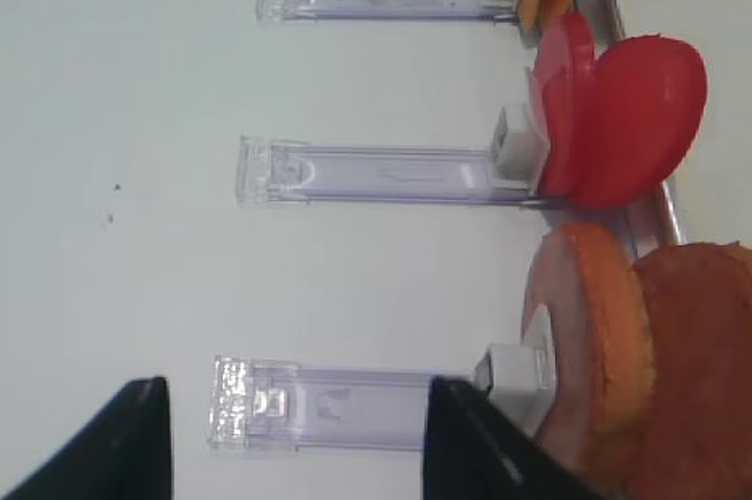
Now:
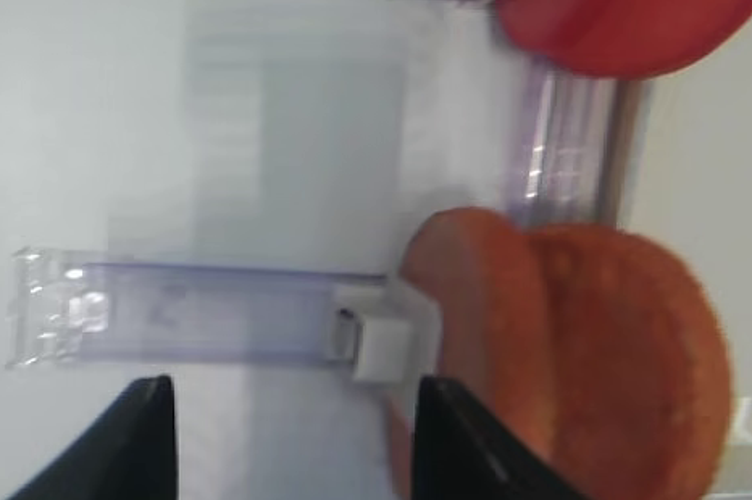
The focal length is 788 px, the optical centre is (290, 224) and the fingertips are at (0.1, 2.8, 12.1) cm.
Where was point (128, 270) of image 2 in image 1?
[302, 371]
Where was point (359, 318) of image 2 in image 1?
[488, 352]
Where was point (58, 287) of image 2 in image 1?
[247, 382]
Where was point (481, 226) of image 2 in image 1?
[574, 232]
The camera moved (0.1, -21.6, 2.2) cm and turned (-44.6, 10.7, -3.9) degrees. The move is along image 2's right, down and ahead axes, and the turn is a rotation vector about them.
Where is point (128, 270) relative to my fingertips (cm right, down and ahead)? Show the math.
Same point in image 1: (302, 371)
Lens distortion: small
Without the rotation = (302, 371) rotated by (44.6, -10.7, 3.9) degrees = (146, -319)
Parallax in y = -319 − 270 = -589 px
Pixels from centre = -319 − 224 = -543 px
Depth = (focal length × move down − pixels from centre × move ahead) ÷ parallax = (788 × (-21.6) − (-543) × 2.2) ÷ (-589) = (-17020.8 − (-1194.6)) ÷ (-589) = -15826.2 ÷ (-589) = 26.9 cm
Right of the camera = (x − centre x) × depth ÷ focal length = (128 − 290) × 26.9 ÷ 788 = -5.5 cm
Down from the camera = (y − centre y) × depth ÷ focal length = (270 − 224) × 26.9 ÷ 788 = 1.6 cm
Offset = (right, down, depth) − fingertips = (-5.5, 1.6, 26.9) − (0.1, 2.8, 12.1) = (-5.6, -1.2, 14.8) cm
Would closing now pinch that exact spot? no
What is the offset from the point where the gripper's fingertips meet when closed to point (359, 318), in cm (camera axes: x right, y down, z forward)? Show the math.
Same point in image 1: (488, 352)
Lens distortion: small
Without the rotation = (488, 352) rotated by (44.6, -10.7, 3.9) degrees = (367, -318)
Parallax in y = -318 − 318 = -636 px
Pixels from centre = -318 − 224 = -542 px
Depth = (focal length × move down − pixels from centre × move ahead) ÷ parallax = (788 × (-21.6) − (-542) × 2.2) ÷ (-636) = (-17020.8 − (-1192.4)) ÷ (-636) = -15828.4 ÷ (-636) = 24.9 cm
Right of the camera = (x − centre x) × depth ÷ focal length = (359 − 290) × 24.9 ÷ 788 = 2.2 cm
Down from the camera = (y − centre y) × depth ÷ focal length = (318 − 224) × 24.9 ÷ 788 = 3.0 cm
Offset = (right, down, depth) − fingertips = (2.2, 3.0, 24.9) − (0.1, 2.8, 12.1) = (2.1, 0.2, 12.8) cm
Would closing now pinch that exact spot? no
